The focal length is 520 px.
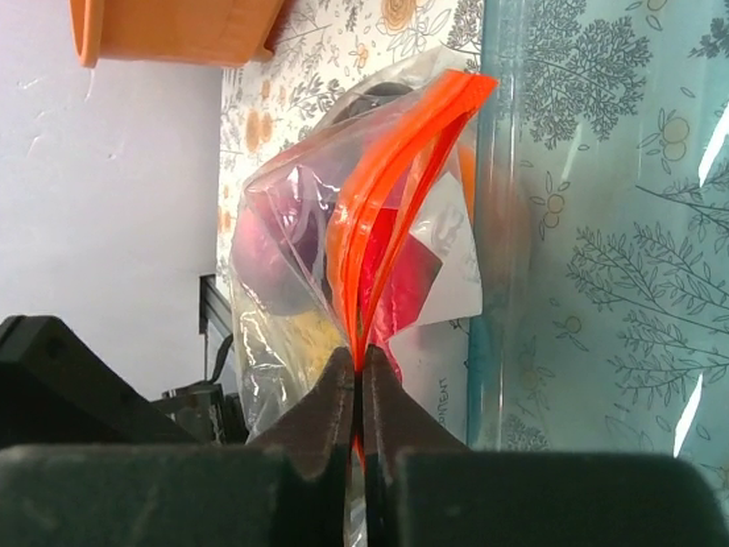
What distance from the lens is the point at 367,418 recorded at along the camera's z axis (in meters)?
0.09

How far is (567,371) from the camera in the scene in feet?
0.82

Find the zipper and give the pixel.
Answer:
[393, 195]

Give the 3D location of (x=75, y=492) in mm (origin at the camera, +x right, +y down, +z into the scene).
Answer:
(-18, 14, 32)

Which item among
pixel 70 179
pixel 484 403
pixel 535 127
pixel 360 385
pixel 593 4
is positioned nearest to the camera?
pixel 360 385

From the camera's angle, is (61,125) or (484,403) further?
(61,125)

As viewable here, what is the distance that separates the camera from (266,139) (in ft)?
1.79

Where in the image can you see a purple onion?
[266,248]

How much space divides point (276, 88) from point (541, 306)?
0.37m

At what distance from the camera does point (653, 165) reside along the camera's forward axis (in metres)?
0.21

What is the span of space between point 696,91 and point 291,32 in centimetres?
37.7

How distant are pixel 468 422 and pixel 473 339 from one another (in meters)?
0.05

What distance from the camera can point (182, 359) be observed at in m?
0.80

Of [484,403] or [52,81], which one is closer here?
[484,403]

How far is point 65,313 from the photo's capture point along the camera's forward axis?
68.4 cm

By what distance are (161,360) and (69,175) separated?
29.5cm

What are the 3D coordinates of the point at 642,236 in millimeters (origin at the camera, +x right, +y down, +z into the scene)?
(116, -15, 214)

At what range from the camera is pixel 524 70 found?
262mm

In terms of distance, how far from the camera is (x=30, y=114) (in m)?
0.59
